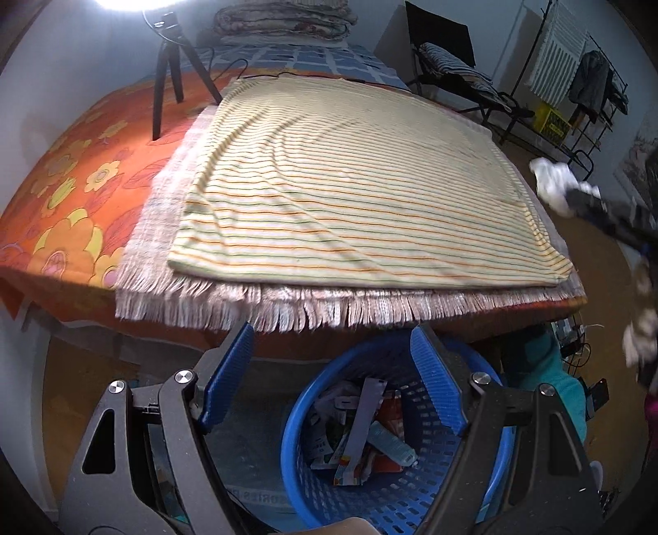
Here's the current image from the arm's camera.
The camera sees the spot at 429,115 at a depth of 45.4 cm.
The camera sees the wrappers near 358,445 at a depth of 31.9 cm.
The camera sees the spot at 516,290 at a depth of 23.8 cm.
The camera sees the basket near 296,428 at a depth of 17.8 cm.
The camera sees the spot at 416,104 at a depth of 47.5 cm.
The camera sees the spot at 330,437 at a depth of 32.8 cm.
